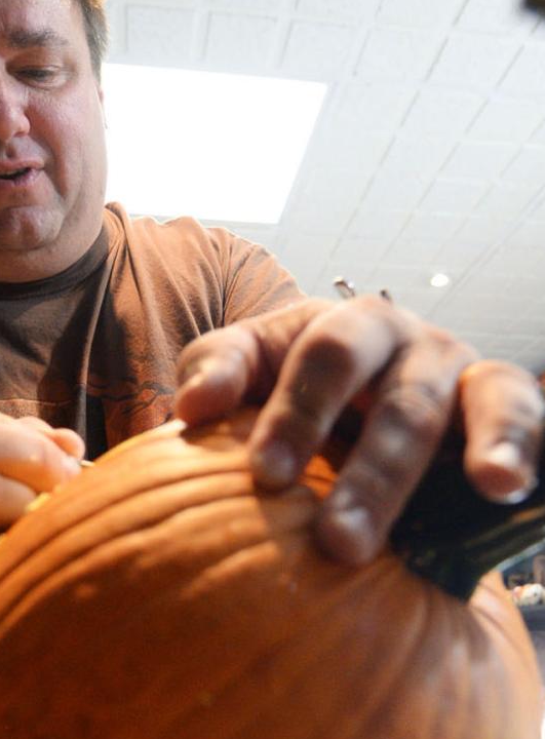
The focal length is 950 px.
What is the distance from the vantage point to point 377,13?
2975 millimetres

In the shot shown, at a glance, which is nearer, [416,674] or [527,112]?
[416,674]

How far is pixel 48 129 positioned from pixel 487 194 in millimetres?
3154

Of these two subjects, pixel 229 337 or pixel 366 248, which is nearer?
pixel 229 337

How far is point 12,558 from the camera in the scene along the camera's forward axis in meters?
0.39

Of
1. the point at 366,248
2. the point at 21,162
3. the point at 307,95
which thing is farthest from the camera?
the point at 366,248

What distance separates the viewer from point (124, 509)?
0.38 m

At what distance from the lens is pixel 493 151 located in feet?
12.2

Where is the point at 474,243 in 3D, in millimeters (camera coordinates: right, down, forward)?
(922, -558, 4485)

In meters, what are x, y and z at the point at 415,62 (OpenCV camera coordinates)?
(0.45, -0.97, 3.20)

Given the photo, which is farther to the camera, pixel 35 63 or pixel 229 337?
pixel 35 63

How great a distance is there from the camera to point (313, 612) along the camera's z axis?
338 millimetres

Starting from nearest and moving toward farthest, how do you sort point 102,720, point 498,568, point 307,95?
point 102,720, point 498,568, point 307,95

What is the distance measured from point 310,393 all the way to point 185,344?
873 mm

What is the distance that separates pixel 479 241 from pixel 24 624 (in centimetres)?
428

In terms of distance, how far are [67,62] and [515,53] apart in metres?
2.34

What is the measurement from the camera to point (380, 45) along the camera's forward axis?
3.12 m

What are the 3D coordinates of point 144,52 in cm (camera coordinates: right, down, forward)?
(-41, -99, 313)

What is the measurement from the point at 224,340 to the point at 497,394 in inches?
5.1

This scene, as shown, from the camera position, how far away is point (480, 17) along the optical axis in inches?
119

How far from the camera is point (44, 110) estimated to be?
1.13m

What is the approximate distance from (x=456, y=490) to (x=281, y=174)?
11.9 ft

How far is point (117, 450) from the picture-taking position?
44 cm
